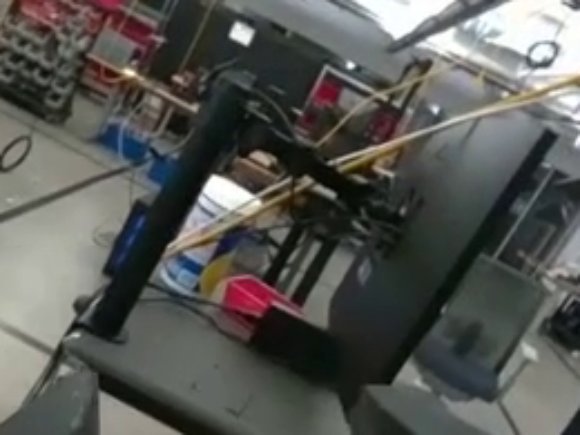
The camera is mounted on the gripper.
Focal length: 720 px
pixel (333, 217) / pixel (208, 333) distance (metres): 0.3
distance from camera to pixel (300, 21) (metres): 5.4
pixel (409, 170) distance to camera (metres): 1.3
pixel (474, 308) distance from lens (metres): 3.8
